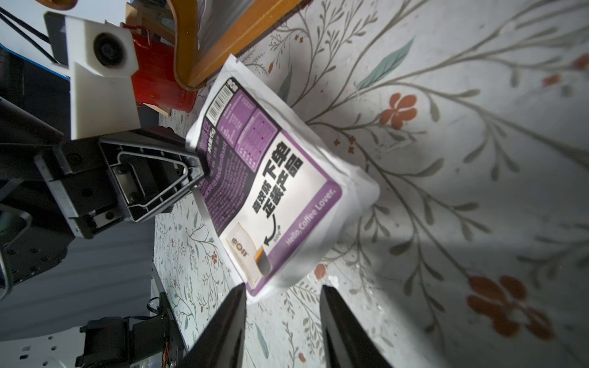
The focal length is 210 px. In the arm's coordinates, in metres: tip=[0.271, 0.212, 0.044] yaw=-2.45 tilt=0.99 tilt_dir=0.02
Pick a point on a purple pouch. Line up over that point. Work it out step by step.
Purple pouch: pixel (270, 190)
Where the gripper would land: (335, 279)
Offset right in the image: about -0.004 m
Offset up in the image: about 0.046 m
Image right, in the arm's axes = (cos(yaw), sin(yaw)) = (cos(-2.45), sin(-2.45)) = (-0.770, -0.638)
Image up, in the arm's axes = (-sin(yaw), cos(yaw)) = (0.638, -0.770)
Move = offset right * image right + offset up * image up = -0.004 * (-0.770, -0.638) + 0.046 * (0.638, -0.770) = (0.032, -0.033) m
Target = tip + move = (0.271, 0.212) + (0.032, -0.033) = (0.303, 0.179) m
Length of the move = sqrt(0.032^2 + (-0.033)^2) = 0.046 m
Lined up before the move (within 0.02 m)? 0.046 >= 0.02, so no
